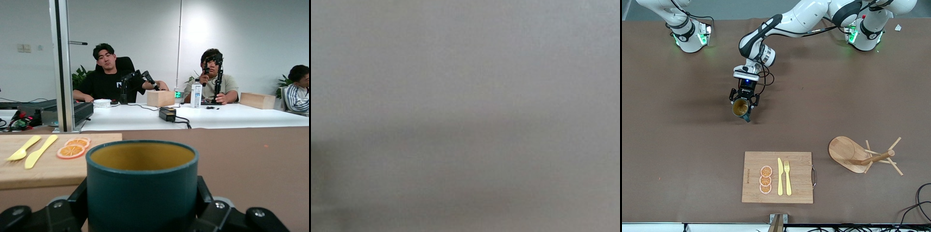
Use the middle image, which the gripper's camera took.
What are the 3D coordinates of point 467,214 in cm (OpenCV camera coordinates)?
(0.3, 13.5, 62.5)

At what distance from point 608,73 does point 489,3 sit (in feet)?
0.555

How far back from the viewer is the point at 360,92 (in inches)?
24.59

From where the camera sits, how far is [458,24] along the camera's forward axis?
588mm

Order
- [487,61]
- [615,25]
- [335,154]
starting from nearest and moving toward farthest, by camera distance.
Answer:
[615,25] < [487,61] < [335,154]

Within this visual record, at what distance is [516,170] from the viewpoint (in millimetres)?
603

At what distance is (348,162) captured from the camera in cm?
64.3

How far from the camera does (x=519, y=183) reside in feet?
1.985

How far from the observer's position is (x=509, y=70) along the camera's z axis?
58.5cm

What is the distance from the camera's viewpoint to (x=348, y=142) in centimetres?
63.9

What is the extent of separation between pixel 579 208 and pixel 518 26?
0.249 m

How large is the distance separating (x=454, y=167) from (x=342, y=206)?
6.55 inches

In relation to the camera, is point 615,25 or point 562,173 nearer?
point 615,25

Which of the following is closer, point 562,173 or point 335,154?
point 562,173

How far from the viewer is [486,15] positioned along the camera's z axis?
22.83 inches

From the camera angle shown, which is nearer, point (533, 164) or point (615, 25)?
point (615, 25)

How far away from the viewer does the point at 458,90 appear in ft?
1.972

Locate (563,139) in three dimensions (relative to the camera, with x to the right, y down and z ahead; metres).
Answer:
(0.127, 0.031, 0.585)

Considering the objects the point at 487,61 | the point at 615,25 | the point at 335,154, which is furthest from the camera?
the point at 335,154

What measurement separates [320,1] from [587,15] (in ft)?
1.072

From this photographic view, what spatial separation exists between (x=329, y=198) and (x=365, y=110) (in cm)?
13.5

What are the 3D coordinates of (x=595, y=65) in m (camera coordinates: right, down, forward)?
(0.162, -0.062, 0.564)

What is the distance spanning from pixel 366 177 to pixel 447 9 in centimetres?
24.7
